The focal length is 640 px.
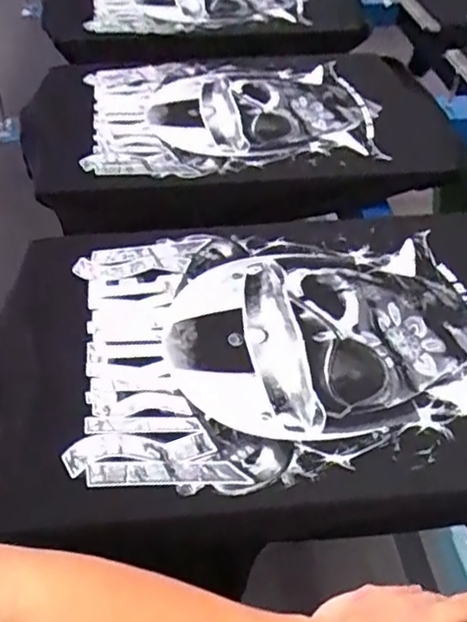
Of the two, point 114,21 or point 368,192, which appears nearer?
point 368,192

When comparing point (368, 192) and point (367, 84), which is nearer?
point (368, 192)

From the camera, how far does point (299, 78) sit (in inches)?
44.47

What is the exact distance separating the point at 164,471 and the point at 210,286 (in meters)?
0.25

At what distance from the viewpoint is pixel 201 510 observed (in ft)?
1.84

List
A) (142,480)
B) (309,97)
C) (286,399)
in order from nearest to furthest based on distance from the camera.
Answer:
(142,480) < (286,399) < (309,97)

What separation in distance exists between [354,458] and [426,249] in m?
0.33

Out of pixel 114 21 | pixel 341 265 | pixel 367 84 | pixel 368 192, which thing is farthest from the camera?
pixel 114 21

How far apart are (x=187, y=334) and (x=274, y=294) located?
0.12 metres

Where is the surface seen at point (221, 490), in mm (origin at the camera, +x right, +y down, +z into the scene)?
(-11, 163, 571)

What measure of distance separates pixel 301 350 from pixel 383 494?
17.6 centimetres

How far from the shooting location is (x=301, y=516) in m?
0.58

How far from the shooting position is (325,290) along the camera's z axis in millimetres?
758

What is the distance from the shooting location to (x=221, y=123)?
40.15 inches

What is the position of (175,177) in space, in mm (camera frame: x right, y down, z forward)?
(-83, -190, 915)

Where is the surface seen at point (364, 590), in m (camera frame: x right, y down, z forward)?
(0.103, 0.219, 0.493)

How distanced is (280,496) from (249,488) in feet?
0.10

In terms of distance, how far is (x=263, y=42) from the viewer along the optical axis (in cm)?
131.0

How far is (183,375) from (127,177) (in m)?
0.38

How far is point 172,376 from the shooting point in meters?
0.66

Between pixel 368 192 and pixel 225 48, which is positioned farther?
pixel 225 48

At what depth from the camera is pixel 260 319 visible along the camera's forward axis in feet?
2.38

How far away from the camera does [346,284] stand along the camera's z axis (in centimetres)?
77.0
